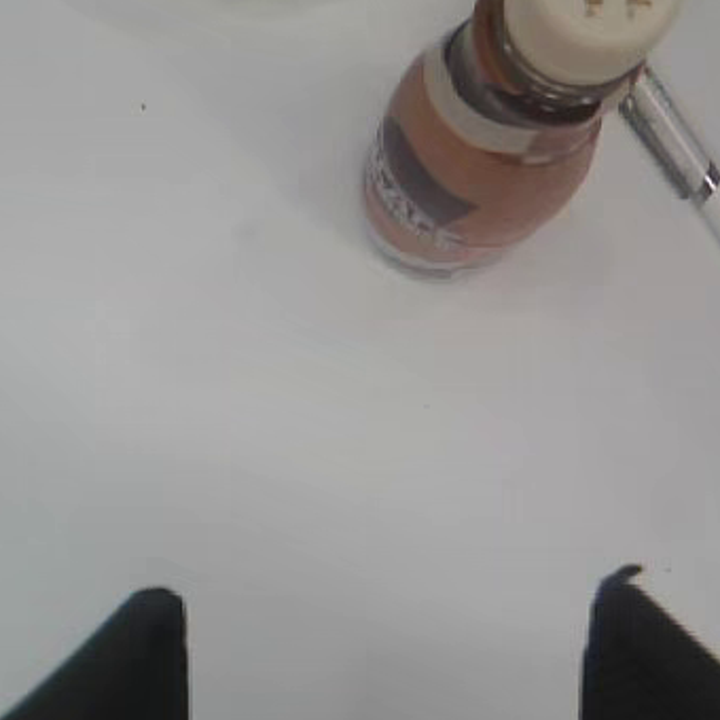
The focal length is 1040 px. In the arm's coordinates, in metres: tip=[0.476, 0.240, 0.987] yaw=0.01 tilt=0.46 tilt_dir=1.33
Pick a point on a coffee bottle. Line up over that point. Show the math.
Coffee bottle: pixel (505, 115)
Spot straight below the gripper: (290, 535)
Offset right in the picture ≈ 0.039 m
Offset up in the picture ≈ 0.101 m
Picture right, in the arm's axes = (cos(yaw), sin(yaw)) = (cos(0.01), sin(0.01)) = (1.000, 0.010)
Picture up, in the arm's axes = (-sin(yaw), cos(yaw)) = (-0.010, 1.000)
Move = offset right * picture right + offset up * picture up = 0.039 * (1.000, 0.010) + 0.101 * (-0.010, 1.000) = (0.038, 0.101) m
Target = tip + move = (0.476, 0.240) + (0.038, 0.101) = (0.514, 0.341) m
Length of the move = sqrt(0.038^2 + 0.101^2) = 0.108 m
Lined up before the move (within 0.02 m)? 0.108 >= 0.02, so no
